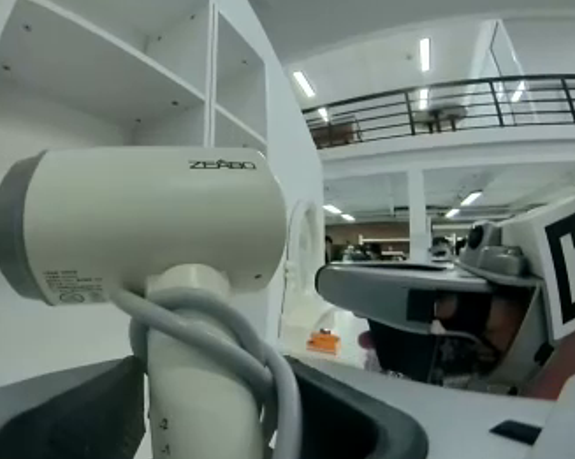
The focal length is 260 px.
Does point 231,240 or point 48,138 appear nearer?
point 231,240

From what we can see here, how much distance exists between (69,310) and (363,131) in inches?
177.81

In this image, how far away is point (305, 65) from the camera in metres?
4.81

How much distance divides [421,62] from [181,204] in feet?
19.70

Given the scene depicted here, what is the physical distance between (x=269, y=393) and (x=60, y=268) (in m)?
0.10

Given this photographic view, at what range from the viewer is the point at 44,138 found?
14.53 inches

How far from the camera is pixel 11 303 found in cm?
31.0

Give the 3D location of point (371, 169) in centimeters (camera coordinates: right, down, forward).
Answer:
(126.6, -87.0, 400.4)

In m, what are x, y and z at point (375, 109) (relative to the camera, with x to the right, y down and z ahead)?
(1.514, -1.934, 4.296)

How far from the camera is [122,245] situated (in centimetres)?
8.9

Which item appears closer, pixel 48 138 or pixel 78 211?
pixel 78 211

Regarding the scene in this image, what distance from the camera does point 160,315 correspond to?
0.266 feet

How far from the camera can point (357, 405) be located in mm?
72

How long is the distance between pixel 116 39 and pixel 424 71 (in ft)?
19.23

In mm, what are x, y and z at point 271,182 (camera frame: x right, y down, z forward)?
(-7, -22, 121)

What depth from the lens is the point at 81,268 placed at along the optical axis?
3.33 inches

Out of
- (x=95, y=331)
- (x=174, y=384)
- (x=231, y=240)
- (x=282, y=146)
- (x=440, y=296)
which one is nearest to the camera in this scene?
(x=174, y=384)

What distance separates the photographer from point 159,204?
9.6cm

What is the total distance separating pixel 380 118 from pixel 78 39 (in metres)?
4.58

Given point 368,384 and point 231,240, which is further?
point 231,240

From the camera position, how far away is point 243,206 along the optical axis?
112 millimetres

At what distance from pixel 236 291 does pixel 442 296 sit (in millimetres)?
105

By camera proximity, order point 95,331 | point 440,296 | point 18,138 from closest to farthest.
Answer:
point 440,296 < point 18,138 < point 95,331
